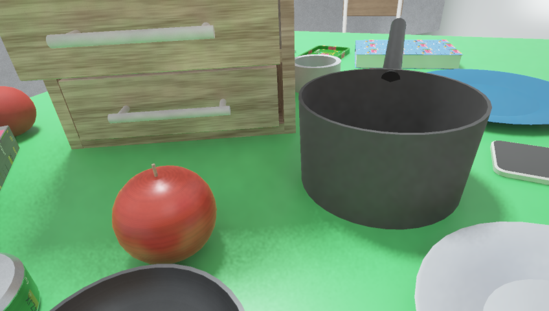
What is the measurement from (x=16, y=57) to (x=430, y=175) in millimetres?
391

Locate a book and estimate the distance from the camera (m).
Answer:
(412, 54), 0.677 m

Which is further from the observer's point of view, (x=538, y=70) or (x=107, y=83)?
(x=538, y=70)

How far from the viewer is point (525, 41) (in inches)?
33.26

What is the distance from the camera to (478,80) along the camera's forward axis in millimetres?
589

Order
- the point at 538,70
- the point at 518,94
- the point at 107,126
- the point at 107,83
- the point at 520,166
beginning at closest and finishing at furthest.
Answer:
1. the point at 520,166
2. the point at 107,83
3. the point at 107,126
4. the point at 518,94
5. the point at 538,70

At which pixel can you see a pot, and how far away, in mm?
(384, 161), 256 mm

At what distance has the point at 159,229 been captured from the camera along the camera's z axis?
0.747ft

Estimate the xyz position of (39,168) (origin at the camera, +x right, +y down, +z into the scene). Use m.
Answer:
(-0.293, 0.016, 0.410)

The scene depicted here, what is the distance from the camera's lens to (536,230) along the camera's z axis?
256 mm

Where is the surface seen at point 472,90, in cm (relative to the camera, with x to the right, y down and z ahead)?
(18.9, -6.2, 31.5)

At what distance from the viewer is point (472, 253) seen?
246 millimetres

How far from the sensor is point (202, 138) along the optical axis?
45.5 centimetres

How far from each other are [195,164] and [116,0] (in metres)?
0.188

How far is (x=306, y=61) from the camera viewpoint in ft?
2.088

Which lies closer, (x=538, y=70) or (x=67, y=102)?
(x=67, y=102)

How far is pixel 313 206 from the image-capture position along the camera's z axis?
32.3 cm

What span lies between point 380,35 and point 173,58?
83.1 cm

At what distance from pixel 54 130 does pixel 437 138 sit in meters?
0.527
